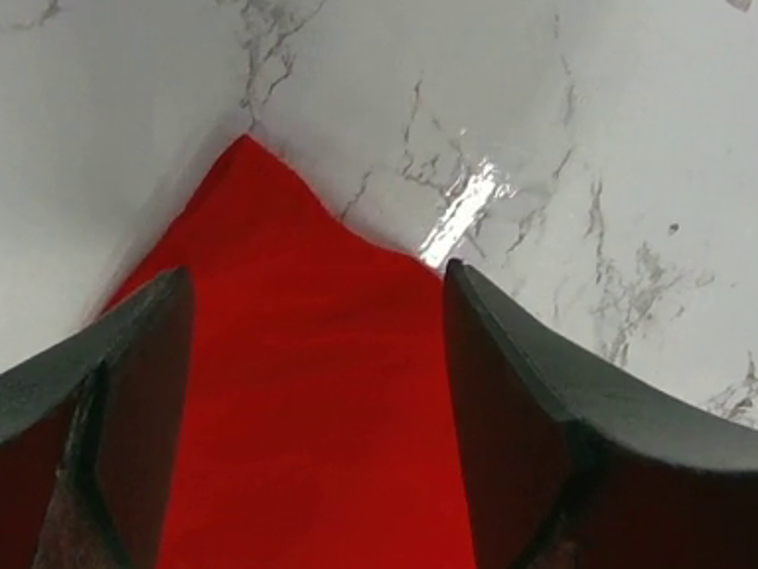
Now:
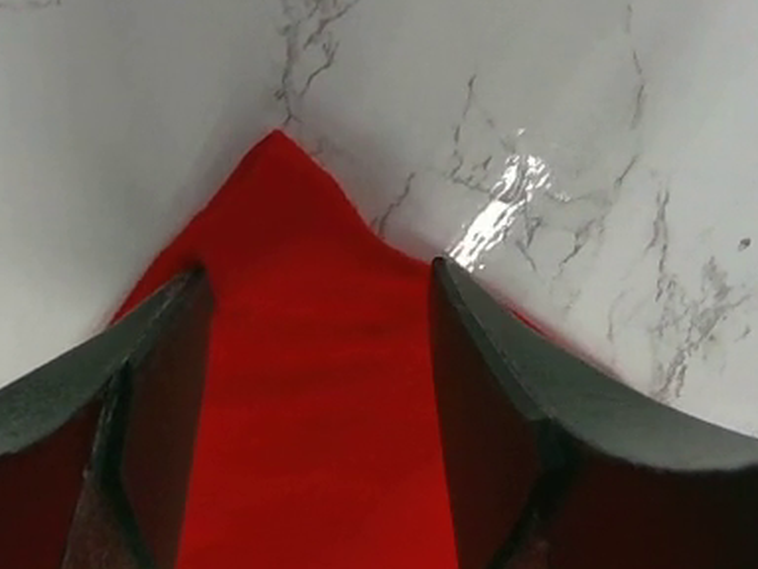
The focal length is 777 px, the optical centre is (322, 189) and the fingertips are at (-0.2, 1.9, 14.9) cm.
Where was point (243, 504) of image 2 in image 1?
[223, 491]
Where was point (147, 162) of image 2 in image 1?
[124, 170]
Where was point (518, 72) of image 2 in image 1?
[459, 77]
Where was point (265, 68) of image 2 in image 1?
[230, 79]
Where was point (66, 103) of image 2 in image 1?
[49, 117]
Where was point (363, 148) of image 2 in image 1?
[323, 150]
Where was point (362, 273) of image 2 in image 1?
[325, 265]
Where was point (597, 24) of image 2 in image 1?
[528, 32]
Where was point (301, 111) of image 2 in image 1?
[264, 117]
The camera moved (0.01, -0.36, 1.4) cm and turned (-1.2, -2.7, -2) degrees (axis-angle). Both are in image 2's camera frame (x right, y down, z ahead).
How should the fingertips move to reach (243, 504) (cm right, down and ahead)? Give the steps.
In image 1: (223, 491)
Lens distortion: small
With the camera's turn undone = (223, 491) rotated by (1.2, 2.7, 2) degrees = (251, 468)
Parallax in y = 468 - 504 = -36 px
Pixels from centre = 468 - 189 = 279 px
Depth = (focal length · move down - pixels from centre · move ahead) / parallax = (777 · (-0.36) - 279 · 1.4) / (-36) = (-279.72 - 390.6) / (-36) = -670.32 / (-36) = 18.6 cm
Right of the camera = (x - centre x) · depth / focal length = (243 - 322) · 18.6 / 777 = -1.9 cm
Down from the camera = (y - centre y) · depth / focal length = (504 - 189) · 18.6 / 777 = 7.5 cm
Offset = (right, down, depth) - fingertips = (-1.9, 7.5, 18.6) - (-0.2, 1.9, 14.9) = (-1.7, 5.6, 3.7) cm
Would closing now pinch that exact spot? no
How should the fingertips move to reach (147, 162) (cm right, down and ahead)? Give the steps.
In image 1: (124, 170)
Lens distortion: small
With the camera's turn undone = (124, 170) rotated by (1.2, 2.7, 2) degrees = (163, 148)
Parallax in x = 163 - 147 = 16 px
Pixels from centre = 163 - 322 = -159 px
Depth = (focal length · move right - pixels from centre · move ahead) / parallax = (777 · 0.01 - (-159) · 1.4) / 16 = (7.77 - (-222.6)) / 16 = 230.37 / 16 = 14.4 cm
Right of the camera = (x - centre x) · depth / focal length = (147 - 322) · 14.4 / 777 = -3.2 cm
Down from the camera = (y - centre y) · depth / focal length = (162 - 189) · 14.4 / 777 = -0.5 cm
Offset = (right, down, depth) - fingertips = (-3.2, -0.5, 14.4) - (-0.2, 1.9, 14.9) = (-3.0, -2.4, -0.5) cm
Would closing now pinch that exact spot? no
